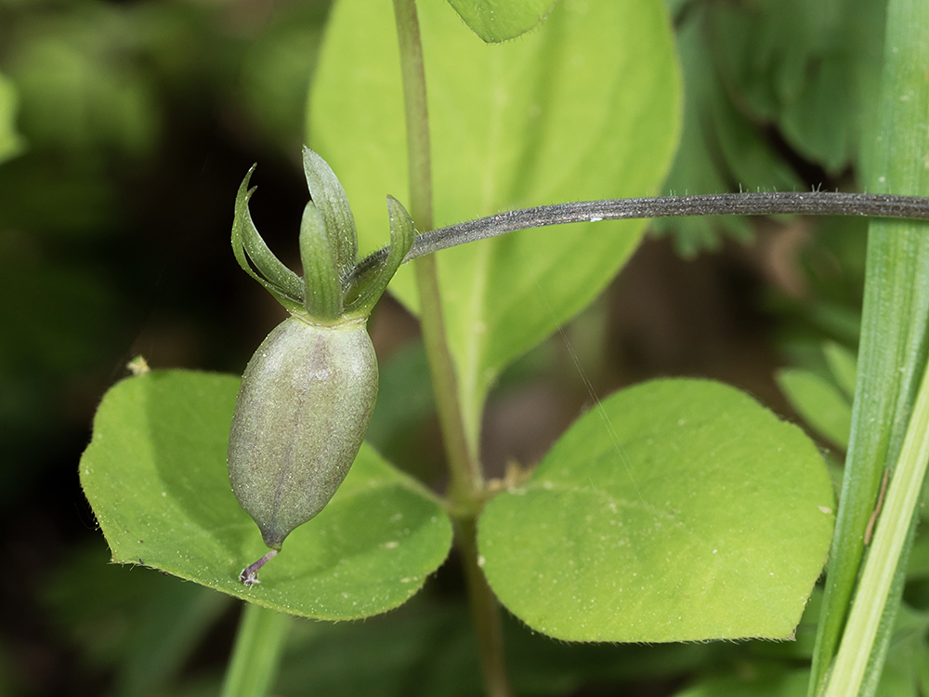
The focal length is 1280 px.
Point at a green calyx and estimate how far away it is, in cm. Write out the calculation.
Pixel: (321, 253)
Edge pixels: (236, 216), (388, 281)
Size in pixels = sqrt((388 - 236)^2 + (281 - 216)^2) = 165 px
Actual size: about 1.2 cm
Depth = focal length * actual size / size in pixels = 1280 * 1.2 / 165 = 9.3 cm
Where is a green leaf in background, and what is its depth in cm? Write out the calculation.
Pixel: (220, 538)
Edge pixels: (89, 446), (424, 577)
Size in pixels = sqrt((424 - 89)^2 + (577 - 446)^2) = 360 px
Actual size: about 3.0 cm
Depth = focal length * actual size / size in pixels = 1280 * 3.0 / 360 = 10.7 cm
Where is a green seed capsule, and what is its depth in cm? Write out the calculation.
Pixel: (309, 360)
Edge pixels: (254, 583), (328, 166)
Size in pixels = sqrt((328 - 254)^2 + (583 - 166)^2) = 424 px
Actual size: about 3.0 cm
Depth = focal length * actual size / size in pixels = 1280 * 3.0 / 424 = 9.1 cm
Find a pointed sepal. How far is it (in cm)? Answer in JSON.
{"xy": [262, 256], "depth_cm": 9.3}
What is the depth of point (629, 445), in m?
0.115
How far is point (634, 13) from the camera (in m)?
0.129
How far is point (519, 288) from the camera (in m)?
0.137
